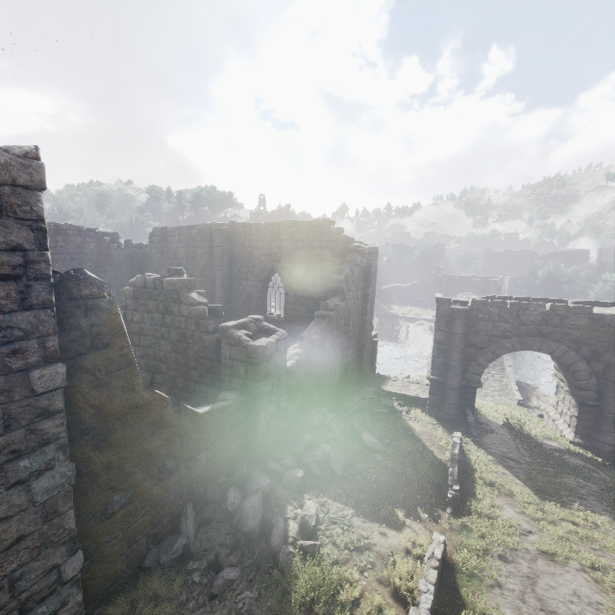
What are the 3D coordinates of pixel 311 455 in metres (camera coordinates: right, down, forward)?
(0.13, 4.28, 8.93)

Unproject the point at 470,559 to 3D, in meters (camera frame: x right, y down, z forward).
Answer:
(3.25, 5.04, 6.14)

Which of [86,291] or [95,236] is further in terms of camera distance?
[95,236]

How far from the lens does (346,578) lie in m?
5.79

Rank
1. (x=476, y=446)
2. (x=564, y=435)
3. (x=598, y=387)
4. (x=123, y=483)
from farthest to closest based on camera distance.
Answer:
(x=564, y=435) > (x=598, y=387) > (x=476, y=446) > (x=123, y=483)

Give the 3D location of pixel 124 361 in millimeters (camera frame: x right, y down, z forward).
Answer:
(-3053, 906, 5129)

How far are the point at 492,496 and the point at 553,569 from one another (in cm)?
193

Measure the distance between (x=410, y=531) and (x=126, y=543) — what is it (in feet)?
19.0

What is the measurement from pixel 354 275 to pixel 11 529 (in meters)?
13.4

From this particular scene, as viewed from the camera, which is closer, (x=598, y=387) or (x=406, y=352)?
(x=598, y=387)

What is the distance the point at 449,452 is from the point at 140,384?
10534mm

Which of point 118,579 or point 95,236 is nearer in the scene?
point 118,579

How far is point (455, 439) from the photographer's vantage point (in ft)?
32.1

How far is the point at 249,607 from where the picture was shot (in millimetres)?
5246

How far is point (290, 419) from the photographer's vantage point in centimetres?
1036

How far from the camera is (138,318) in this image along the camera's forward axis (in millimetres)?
10539

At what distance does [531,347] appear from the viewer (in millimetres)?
12656

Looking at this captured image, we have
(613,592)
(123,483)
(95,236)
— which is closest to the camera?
(123,483)

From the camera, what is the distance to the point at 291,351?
1112 cm

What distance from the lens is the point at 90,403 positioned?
15.5ft

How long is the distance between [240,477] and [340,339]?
8015 mm

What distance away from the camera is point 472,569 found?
609cm

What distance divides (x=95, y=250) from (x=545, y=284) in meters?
52.8
